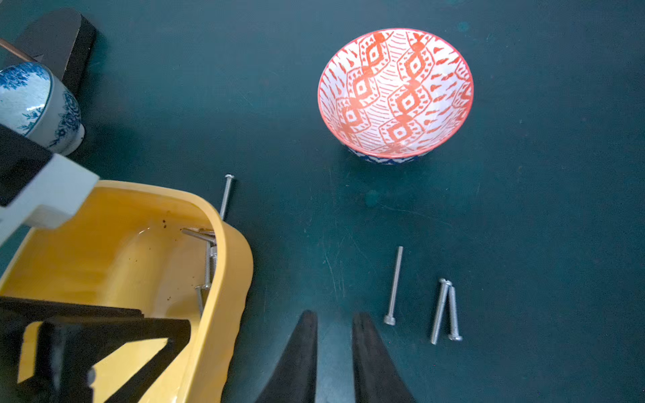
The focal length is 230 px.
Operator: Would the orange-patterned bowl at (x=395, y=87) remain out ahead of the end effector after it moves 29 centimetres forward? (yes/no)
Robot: no
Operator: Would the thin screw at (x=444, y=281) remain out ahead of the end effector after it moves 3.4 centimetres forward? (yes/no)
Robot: yes
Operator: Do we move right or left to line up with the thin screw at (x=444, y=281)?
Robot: right
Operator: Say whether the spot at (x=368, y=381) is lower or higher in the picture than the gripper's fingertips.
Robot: lower
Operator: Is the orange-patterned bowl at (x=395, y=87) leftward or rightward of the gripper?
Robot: right
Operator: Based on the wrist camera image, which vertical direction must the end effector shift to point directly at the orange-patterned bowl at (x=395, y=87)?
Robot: up
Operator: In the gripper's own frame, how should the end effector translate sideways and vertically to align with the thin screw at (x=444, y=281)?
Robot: right 8.9 centimetres; down 4.5 centimetres
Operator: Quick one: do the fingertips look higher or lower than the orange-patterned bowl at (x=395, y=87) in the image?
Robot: lower
